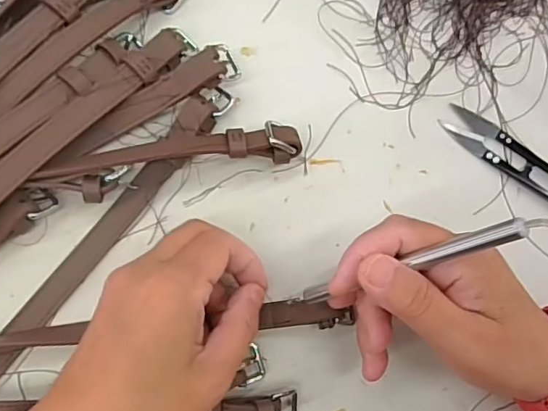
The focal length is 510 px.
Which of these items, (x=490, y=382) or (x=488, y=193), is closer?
(x=490, y=382)

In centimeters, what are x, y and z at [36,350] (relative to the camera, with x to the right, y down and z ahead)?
(-13.1, 8.2, 29.0)

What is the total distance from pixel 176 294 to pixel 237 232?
0.295ft

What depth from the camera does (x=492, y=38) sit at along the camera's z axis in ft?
1.107

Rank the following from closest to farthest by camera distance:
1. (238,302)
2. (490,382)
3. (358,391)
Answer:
1. (490,382)
2. (238,302)
3. (358,391)

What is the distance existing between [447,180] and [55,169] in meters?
0.231

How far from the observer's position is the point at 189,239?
256 millimetres

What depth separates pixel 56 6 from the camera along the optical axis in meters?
0.314

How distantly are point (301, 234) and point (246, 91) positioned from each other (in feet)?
0.317

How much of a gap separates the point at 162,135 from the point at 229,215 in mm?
60

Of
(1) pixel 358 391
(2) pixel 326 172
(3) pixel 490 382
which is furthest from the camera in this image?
(2) pixel 326 172

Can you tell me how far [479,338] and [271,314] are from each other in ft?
0.387

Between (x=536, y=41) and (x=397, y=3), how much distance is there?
9.9 centimetres

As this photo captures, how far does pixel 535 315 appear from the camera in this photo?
23.3 cm

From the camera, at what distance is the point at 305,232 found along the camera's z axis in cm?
31.1

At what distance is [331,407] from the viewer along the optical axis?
28.7cm

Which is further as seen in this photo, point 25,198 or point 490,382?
point 25,198

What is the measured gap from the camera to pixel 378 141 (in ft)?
1.069

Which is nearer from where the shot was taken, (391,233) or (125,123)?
(391,233)

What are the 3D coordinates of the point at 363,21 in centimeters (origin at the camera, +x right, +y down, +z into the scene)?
(5.9, -11.7, 33.6)

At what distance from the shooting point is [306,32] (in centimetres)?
33.7

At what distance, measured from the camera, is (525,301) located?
0.233 metres

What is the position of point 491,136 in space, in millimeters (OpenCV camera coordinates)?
(142, -44, 324)
